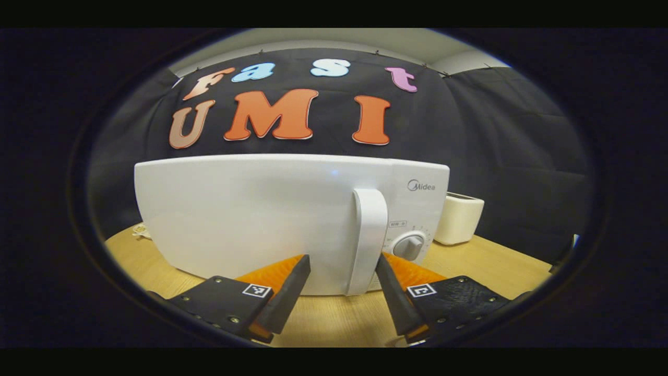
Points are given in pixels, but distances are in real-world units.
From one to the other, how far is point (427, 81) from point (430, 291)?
1207 millimetres

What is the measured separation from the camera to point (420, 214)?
0.494ft

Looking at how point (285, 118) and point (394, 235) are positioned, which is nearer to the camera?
point (394, 235)

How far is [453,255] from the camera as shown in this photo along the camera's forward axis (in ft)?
0.963

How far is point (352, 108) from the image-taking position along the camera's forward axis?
662 mm

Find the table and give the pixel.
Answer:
(334, 318)

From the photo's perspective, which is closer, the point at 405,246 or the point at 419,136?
the point at 405,246

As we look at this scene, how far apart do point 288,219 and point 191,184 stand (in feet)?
0.339

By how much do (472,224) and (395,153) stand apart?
467 millimetres

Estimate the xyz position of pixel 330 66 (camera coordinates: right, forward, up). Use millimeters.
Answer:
(-21, 675, 778)

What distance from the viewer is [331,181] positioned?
0.426ft

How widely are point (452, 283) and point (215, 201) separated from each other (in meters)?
0.189

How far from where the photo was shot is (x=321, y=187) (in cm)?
13.0

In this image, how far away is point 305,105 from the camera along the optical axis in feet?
2.071

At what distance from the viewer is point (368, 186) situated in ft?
0.443

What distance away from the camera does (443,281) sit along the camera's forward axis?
6.8 centimetres

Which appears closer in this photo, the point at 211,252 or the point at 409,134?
the point at 211,252

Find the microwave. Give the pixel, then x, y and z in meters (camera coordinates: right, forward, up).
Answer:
[271, 219], at (-0.053, 0.132, -0.027)

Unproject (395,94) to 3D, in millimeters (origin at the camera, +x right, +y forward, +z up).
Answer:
(329, 705, 581)
